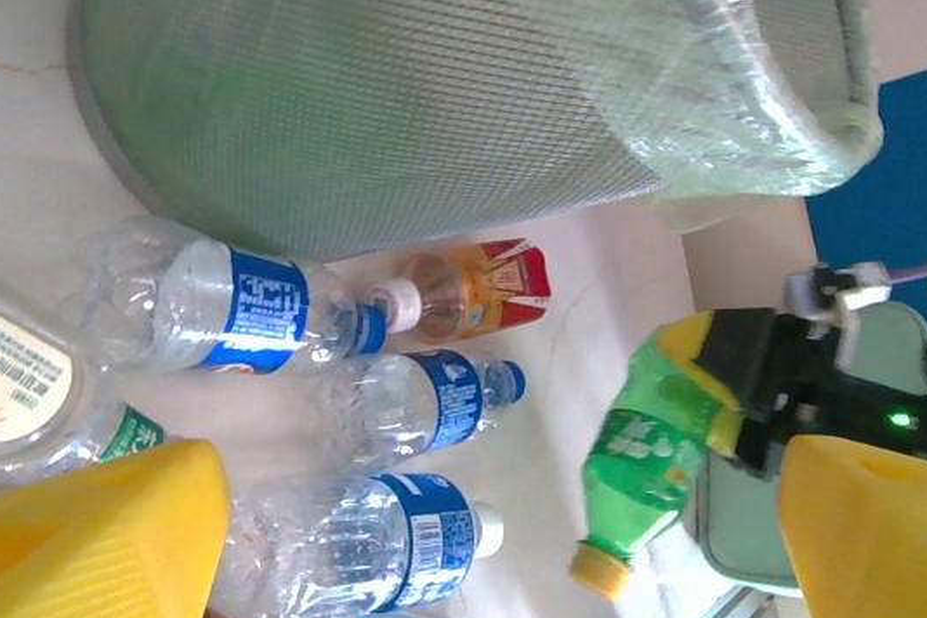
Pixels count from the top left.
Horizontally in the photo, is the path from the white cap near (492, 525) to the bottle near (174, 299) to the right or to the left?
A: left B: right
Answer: A
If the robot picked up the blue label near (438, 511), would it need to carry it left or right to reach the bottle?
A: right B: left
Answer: B
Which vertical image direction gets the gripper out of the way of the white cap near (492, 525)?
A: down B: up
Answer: B
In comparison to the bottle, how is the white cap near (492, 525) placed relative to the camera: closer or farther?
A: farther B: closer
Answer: A
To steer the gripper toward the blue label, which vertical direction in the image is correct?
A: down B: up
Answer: A
